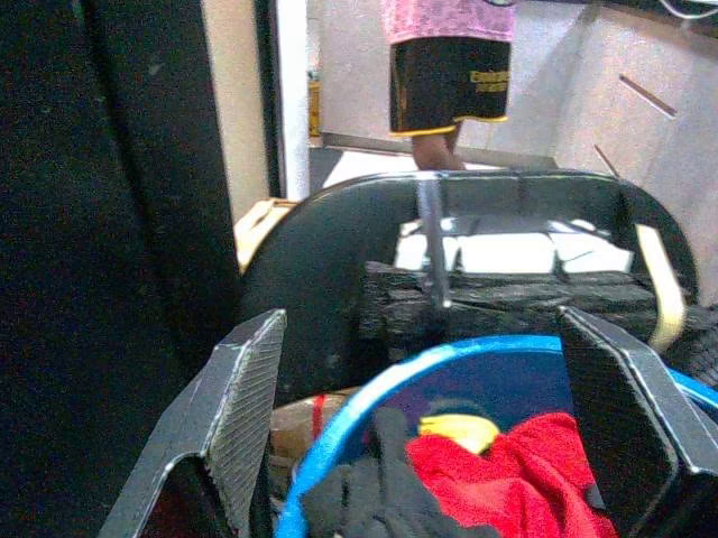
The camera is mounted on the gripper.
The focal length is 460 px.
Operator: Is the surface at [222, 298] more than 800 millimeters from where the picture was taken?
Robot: no
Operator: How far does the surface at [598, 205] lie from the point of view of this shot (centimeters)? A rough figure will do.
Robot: approx. 39 centimeters
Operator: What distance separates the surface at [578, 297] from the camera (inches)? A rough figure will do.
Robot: approx. 13 inches
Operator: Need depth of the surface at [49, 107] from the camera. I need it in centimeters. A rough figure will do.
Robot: approx. 18 centimeters
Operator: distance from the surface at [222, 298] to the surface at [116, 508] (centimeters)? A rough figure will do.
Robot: approx. 30 centimeters
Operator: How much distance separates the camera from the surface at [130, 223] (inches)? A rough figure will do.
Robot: approx. 9 inches
